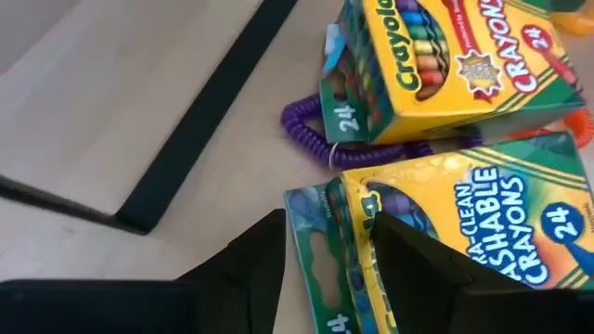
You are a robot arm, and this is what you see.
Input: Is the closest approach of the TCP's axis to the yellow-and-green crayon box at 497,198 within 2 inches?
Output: no
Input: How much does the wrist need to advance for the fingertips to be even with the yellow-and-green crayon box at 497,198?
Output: roughly 1.2 centimeters
